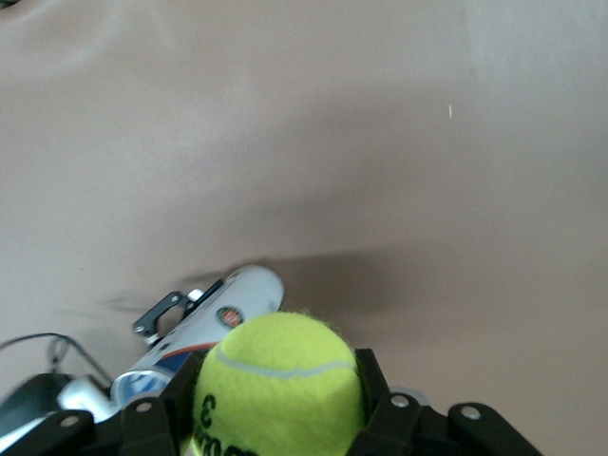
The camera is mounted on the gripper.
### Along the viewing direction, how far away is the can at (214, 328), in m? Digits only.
0.326

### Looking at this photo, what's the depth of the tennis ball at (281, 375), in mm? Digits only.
110

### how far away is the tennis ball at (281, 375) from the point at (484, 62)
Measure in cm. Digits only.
31.6

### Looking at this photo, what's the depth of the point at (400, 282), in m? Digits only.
0.411

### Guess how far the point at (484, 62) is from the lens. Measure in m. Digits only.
0.310

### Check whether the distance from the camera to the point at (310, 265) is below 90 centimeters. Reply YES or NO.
YES

